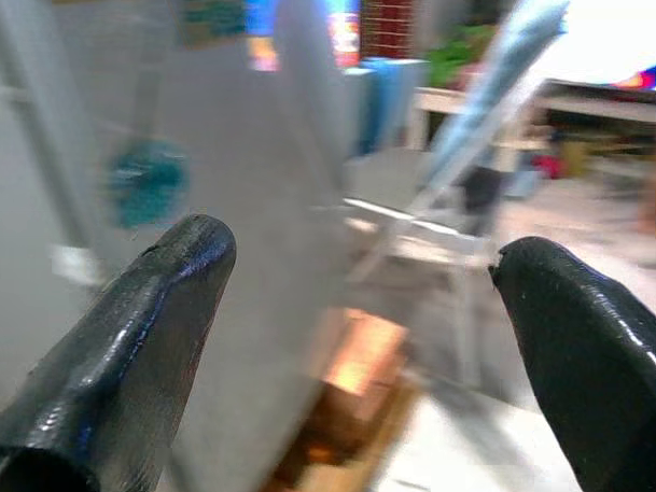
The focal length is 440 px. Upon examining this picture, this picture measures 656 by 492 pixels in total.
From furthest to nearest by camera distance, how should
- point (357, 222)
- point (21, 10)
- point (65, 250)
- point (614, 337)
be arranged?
point (357, 222)
point (65, 250)
point (21, 10)
point (614, 337)

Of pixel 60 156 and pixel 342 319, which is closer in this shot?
pixel 60 156

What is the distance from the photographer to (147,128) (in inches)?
11.00

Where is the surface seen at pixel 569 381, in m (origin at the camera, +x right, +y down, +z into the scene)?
(0.042, 0.023, 0.075)

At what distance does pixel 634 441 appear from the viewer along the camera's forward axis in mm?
61

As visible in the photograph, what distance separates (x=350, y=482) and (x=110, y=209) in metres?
0.76

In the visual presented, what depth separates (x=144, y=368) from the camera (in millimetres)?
62

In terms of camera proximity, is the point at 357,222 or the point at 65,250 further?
the point at 357,222

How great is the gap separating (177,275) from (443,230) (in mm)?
821

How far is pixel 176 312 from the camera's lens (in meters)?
0.07

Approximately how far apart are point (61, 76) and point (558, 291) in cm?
26.9

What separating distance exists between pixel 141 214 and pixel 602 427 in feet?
0.94

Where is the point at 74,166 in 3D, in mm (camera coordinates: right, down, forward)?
(-157, -50, 263)

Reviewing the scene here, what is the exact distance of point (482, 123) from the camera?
2.742 ft

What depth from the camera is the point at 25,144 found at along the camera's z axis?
0.26m

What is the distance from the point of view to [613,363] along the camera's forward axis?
0.07m

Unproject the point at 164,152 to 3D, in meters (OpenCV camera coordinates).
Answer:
(-0.114, -0.065, 0.296)

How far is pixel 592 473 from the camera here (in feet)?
0.23

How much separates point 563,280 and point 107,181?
10.60 inches

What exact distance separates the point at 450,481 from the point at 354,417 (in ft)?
0.78

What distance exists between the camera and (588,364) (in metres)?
0.07

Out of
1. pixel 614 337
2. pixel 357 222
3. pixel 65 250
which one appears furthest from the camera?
pixel 357 222

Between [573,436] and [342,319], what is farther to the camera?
[342,319]
